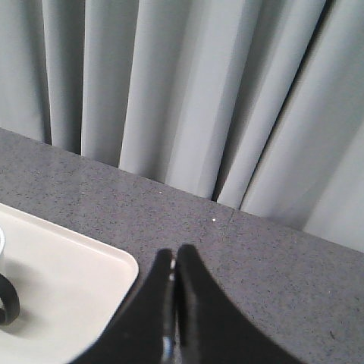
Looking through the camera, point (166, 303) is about 3.2 inches away.
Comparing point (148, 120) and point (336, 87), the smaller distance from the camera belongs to point (336, 87).
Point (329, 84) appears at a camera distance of 20.5 inches.
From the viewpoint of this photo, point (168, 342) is 2.7 inches away.
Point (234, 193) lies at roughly 25.6 inches from the camera.
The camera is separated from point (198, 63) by 22.6 inches.
